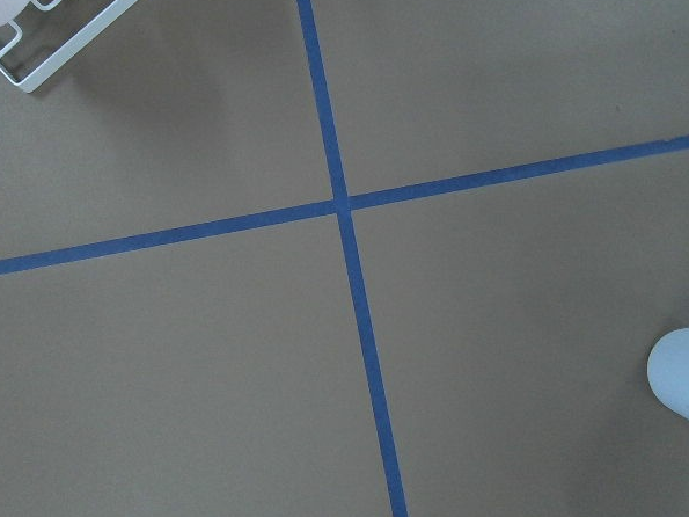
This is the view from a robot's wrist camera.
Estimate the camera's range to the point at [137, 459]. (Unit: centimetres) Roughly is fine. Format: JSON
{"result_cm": 36}
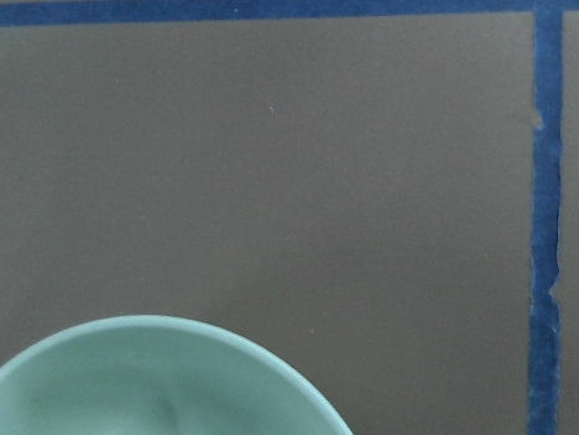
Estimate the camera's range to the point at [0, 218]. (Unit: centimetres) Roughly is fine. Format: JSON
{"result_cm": 23}
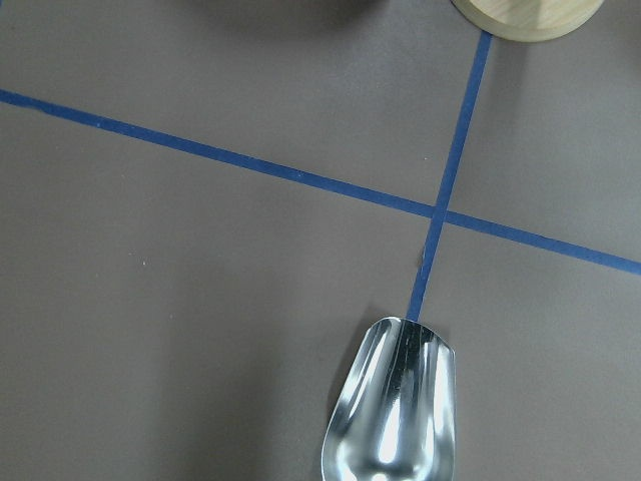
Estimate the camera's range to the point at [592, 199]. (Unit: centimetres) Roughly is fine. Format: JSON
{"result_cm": 38}
